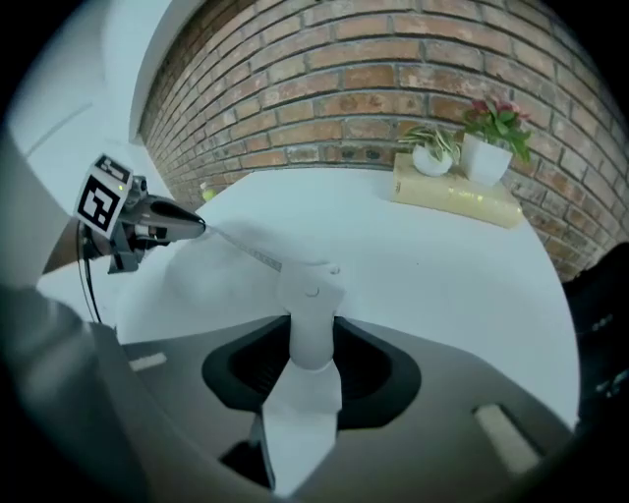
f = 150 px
1. What is the depth value of the tape measure at 311,292?
(A) 23.2 cm (B) 11.7 cm (C) 45.9 cm
B
2. Is the point at 408,268 further back in the scene than the point at 221,267?
(A) No (B) Yes
A
3. Depth-wise, the point at 358,131 or the point at 362,282: which comes first?
(A) the point at 362,282 (B) the point at 358,131
A
4. What's the depth of the point at 396,145 in this frame?
(A) 45.6 cm (B) 26.8 cm
B
5. What distance is the point at 282,190 from the camera at?
(A) 12.0 cm (B) 19.8 cm (C) 32.8 cm
C
6. distance the tape measure at 311,292 and the point at 358,131
(A) 36.0 cm (B) 17.4 cm (C) 51.8 cm (D) 25.0 cm
A
7. what is distance of the point at 355,127 to the camera
(A) 49.1 cm (B) 28.0 cm (C) 15.9 cm
B
